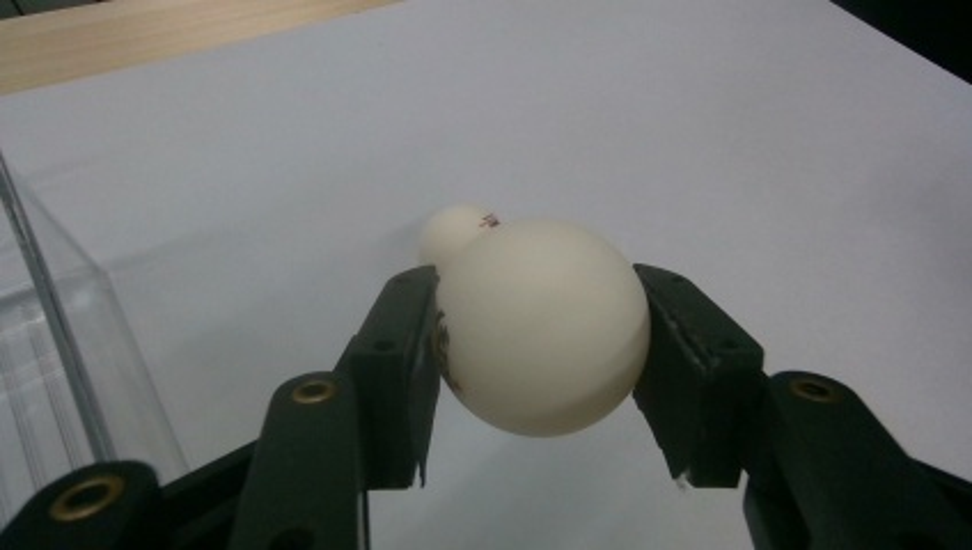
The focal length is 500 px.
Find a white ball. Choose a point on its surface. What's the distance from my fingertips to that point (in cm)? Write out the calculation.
Where the fingertips would meet: pixel (528, 308), depth ≈ 11.4 cm
White ball: pixel (459, 223), depth ≈ 19.8 cm
Ahead = object depth − fingertip depth = 19.8 − 11.4 = 8.4 cm
Right of the fingertips ≈ -2.0 cm
Down from the fingertips ≈ -2.8 cm
Distance = √(ahead² + right² + down²) = √(8.4² + (-2.0)² + (-2.8)²) = 9.1 cm
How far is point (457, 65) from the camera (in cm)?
31.3
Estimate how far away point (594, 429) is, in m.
0.201
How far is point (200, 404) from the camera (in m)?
0.182
